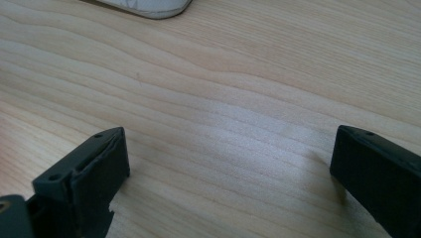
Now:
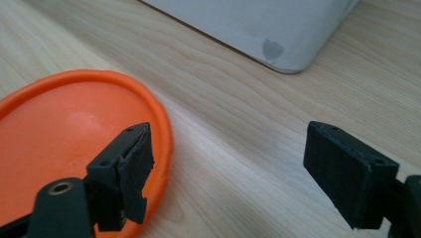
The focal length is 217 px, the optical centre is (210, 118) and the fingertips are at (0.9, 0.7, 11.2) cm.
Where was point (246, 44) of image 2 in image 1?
out of view
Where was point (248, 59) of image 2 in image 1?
[110, 10]
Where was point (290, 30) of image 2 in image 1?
out of view
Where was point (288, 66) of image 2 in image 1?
[158, 7]
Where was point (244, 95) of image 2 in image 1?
[103, 57]
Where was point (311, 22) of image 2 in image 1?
out of view
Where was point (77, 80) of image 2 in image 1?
out of view
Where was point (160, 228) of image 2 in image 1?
out of view
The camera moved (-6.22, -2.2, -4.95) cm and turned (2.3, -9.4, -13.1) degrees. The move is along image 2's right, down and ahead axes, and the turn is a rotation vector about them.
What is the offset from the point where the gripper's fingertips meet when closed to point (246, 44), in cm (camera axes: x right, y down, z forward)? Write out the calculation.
Same point in image 1: out of view, so can't triangulate
Depth by eye ≈ 19.3 cm
Right of the camera ≈ 3.3 cm
Down from the camera ≈ -6.7 cm
Offset = (right, down, depth) - fingertips = (3.3, -6.7, 19.3) - (0.9, 0.7, 11.2) = (2.4, -7.4, 8.1) cm
Between the fingers? no
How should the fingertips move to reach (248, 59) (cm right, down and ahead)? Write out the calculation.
Same point in image 1: (110, 10)
Lens distortion: small
Without the rotation = (110, 10) rotated by (-2.3, 9.4, 13.1) degrees = (175, 11)
Parallax in x = 175 - 248 = -73 px
Pixels from centre = 175 - 210 = -35 px
Depth = (focal length × move right - pixels from centre × move ahead) / parallax = (217 × (-6.22) - (-35) × (-4.95)) / (-73) = (-1349.74 - 173.25) / (-73) = -1522.99 / (-73) = 20.9 cm
Right of the camera = (x - centre x) × depth / focal length = (248 - 210) × 20.9 / 217 = 3.7 cm
Down from the camera = (y - centre y) × depth / focal length = (59 - 118) × 20.9 / 217 = -5.7 cm
Offset = (right, down, depth) - fingertips = (3.7, -5.7, 20.9) - (0.9, 0.7, 11.2) = (2.8, -6.4, 9.7) cm
Between the fingers? no
